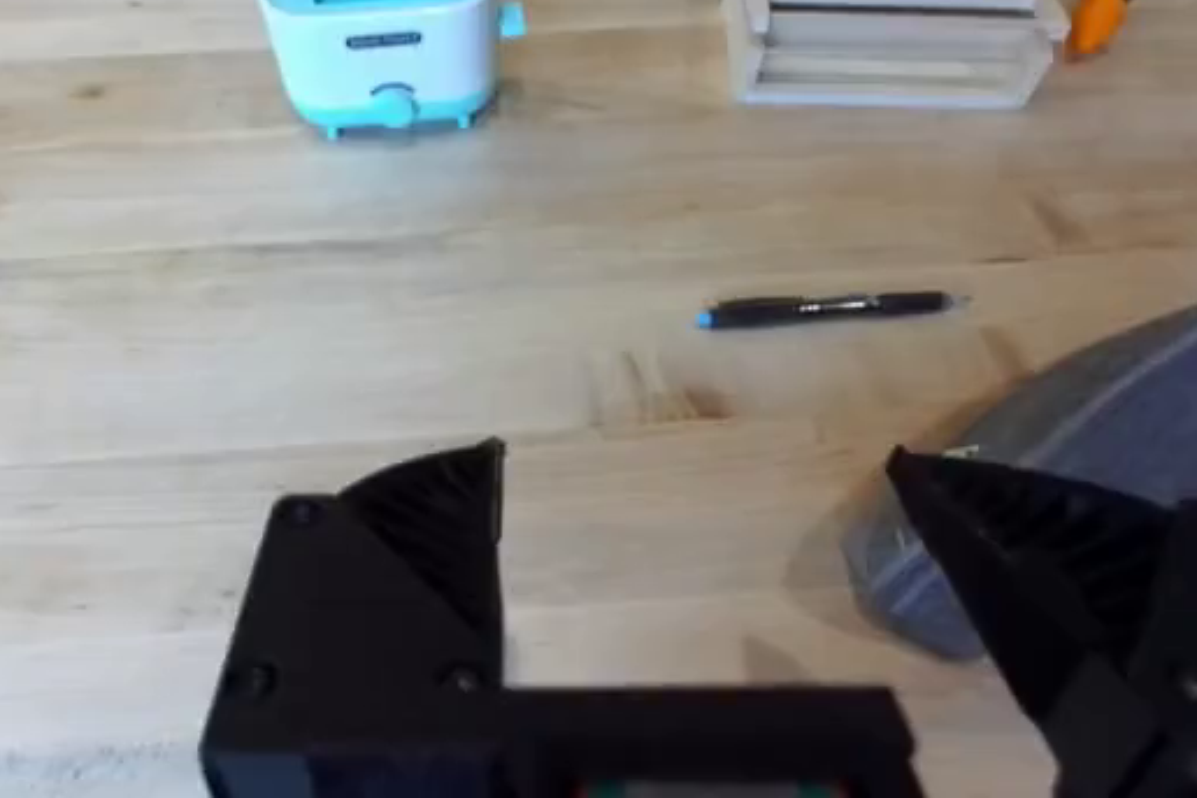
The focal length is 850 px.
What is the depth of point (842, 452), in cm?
41.4
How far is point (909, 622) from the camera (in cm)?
33.9
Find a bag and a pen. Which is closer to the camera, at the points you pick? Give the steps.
Bag: at (1116, 436), depth ~ 32.6 cm
Pen: at (833, 310), depth ~ 45.4 cm
Compare the depths: 32.6 < 45.4
Closer to the camera: bag
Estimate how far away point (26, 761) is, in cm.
34.7
